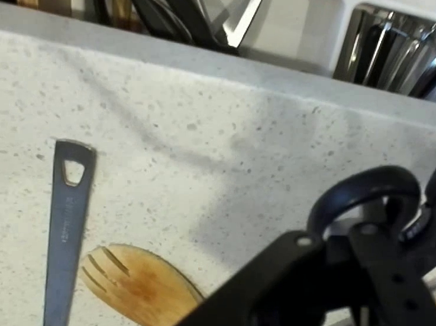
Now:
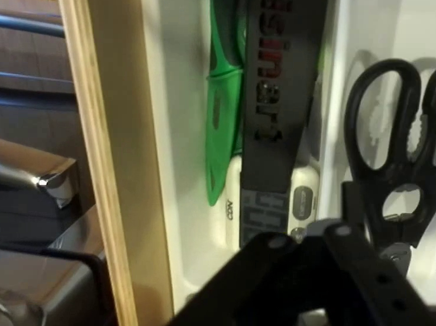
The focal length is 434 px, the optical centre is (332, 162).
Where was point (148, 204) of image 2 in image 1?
out of view
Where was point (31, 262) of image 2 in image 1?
out of view
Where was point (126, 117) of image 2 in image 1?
out of view
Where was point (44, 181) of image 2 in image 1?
out of view
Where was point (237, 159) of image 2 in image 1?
out of view
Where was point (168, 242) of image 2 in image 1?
out of view
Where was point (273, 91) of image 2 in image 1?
out of view
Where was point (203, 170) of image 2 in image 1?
out of view
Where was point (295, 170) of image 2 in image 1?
out of view
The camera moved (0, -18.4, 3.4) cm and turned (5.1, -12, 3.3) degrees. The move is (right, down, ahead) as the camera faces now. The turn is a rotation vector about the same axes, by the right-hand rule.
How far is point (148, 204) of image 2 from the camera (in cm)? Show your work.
In image 1: out of view, so can't triangulate
Depth by eye ≈ 26.5 cm
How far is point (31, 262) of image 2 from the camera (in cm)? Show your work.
In image 1: out of view, so can't triangulate
Depth by eye ≈ 25.4 cm
